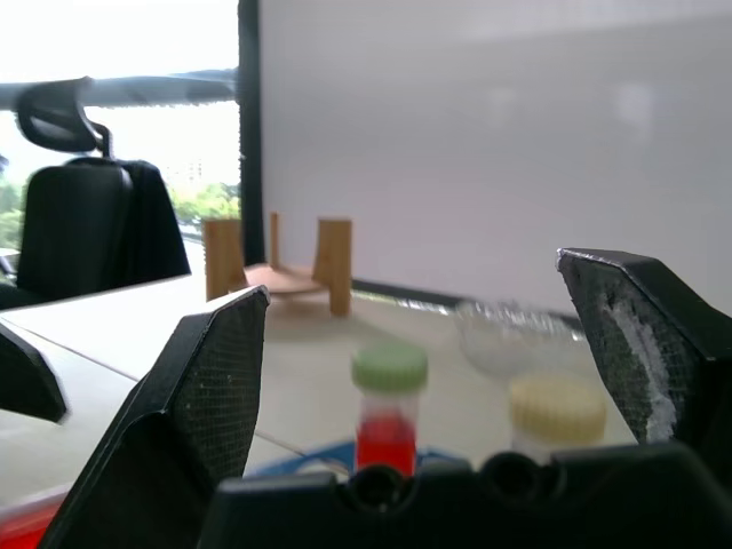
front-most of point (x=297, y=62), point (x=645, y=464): Point (x=645, y=464).
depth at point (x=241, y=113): 0.869m.
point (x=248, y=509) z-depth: 0.050m.
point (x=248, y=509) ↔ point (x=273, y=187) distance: 0.905m.
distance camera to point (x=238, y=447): 0.082m.
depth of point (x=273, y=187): 0.915m.
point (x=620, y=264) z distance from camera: 0.076m.
